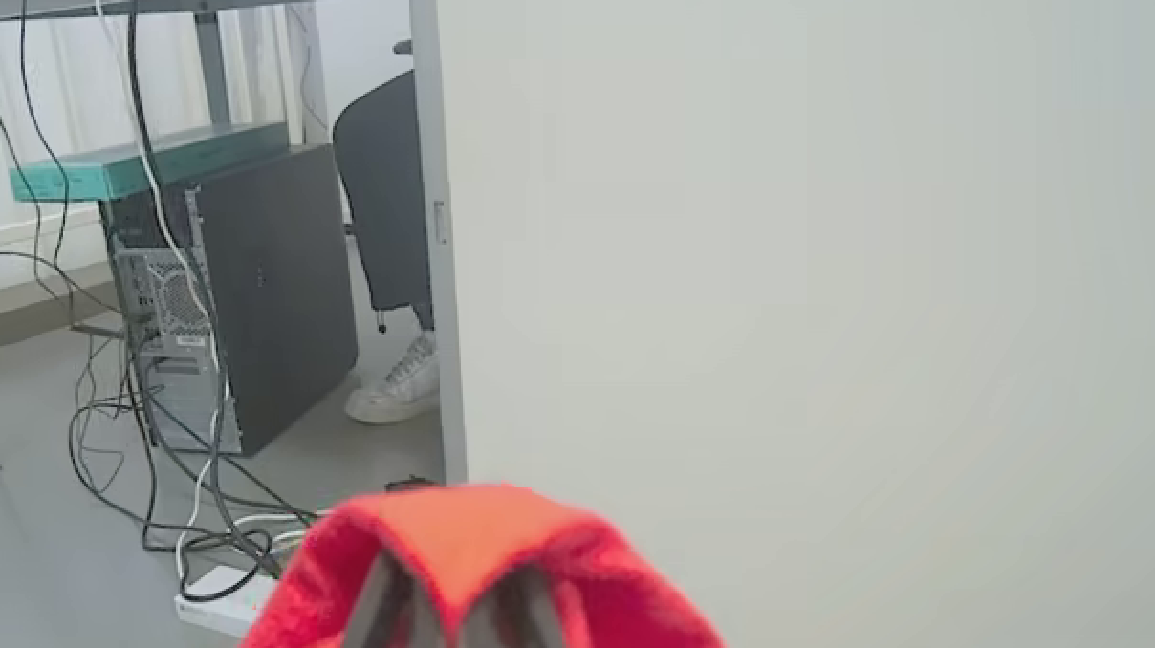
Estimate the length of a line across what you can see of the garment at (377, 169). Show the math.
Actual size ≈ 35.9 cm
Endpoints: (371, 90), (390, 309)
Size in pixels = √((390 - 371)² + (309 - 90)²) = 220 px
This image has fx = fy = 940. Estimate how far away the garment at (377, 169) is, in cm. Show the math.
Distance from the camera = focal length · actual size / size in pixels = 940 · 35.9 / 220 = 153.4 cm
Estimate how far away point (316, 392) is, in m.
1.87
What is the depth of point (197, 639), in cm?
112.5
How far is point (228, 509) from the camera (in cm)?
141.7
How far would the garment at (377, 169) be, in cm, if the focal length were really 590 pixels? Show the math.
Distance from the camera = focal length · actual size / size in pixels = 590 · 35.9 / 220 = 96.3 cm
